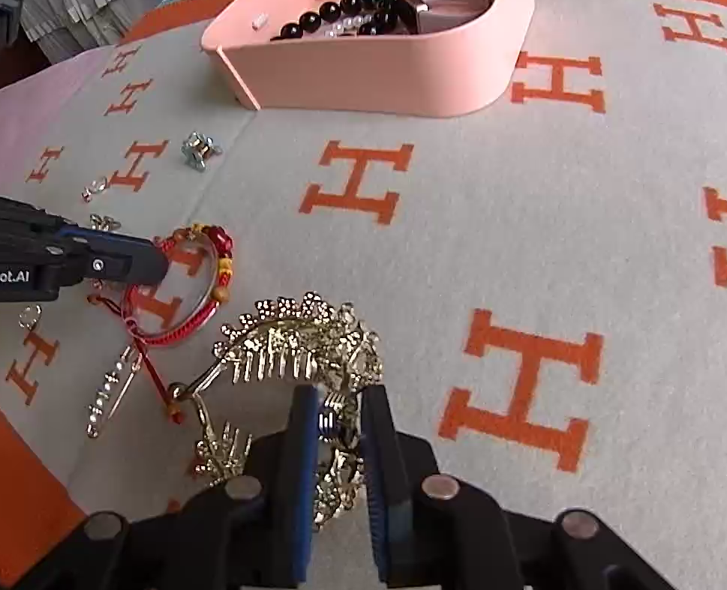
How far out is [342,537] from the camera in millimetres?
132

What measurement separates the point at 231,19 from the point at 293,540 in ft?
0.947

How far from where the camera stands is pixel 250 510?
0.075m

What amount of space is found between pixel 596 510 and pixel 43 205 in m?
0.411

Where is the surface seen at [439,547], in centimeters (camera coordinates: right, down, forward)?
(1.4, 4.4, 7.1)

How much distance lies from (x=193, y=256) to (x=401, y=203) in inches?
4.07

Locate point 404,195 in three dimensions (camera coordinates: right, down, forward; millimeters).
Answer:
(17, -41, 187)

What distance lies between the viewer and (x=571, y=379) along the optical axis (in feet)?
0.435

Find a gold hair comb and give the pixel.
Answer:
[291,336]

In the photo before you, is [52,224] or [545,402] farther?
[52,224]

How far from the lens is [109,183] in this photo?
0.913 feet

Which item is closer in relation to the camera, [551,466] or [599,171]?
[551,466]

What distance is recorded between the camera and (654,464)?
0.111 m

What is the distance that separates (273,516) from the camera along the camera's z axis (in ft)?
0.247

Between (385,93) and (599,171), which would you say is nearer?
(599,171)

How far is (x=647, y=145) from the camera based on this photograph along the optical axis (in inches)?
6.25

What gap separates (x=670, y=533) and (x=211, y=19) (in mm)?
487

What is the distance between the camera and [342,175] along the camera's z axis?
204 millimetres
